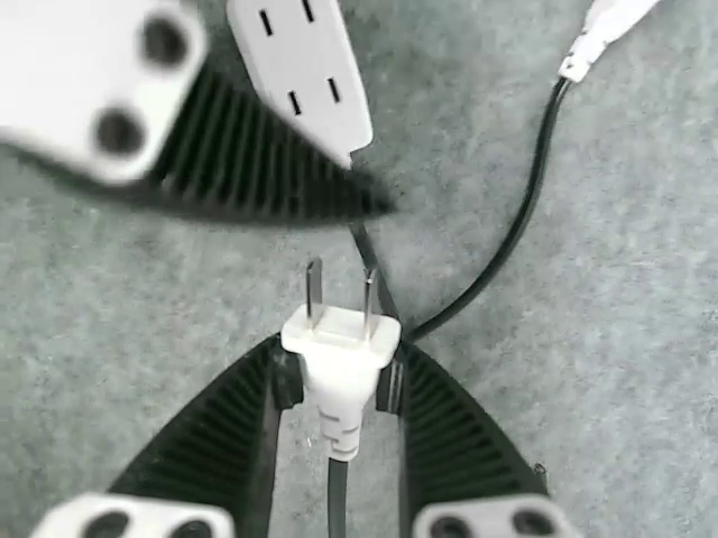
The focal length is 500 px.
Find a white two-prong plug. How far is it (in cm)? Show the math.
Location: (342, 344)
Opposite edges: (281, 337), (378, 374)
Apparent size = √((378 − 281)² + (374 − 337)²) = 104 px
Real size ≈ 2.3 cm
Depth = focal length × real size ÷ apparent size = 500 × 2.3 ÷ 104 = 11.1 cm
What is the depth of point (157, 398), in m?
0.182
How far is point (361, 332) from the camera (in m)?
0.114
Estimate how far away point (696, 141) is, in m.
0.199
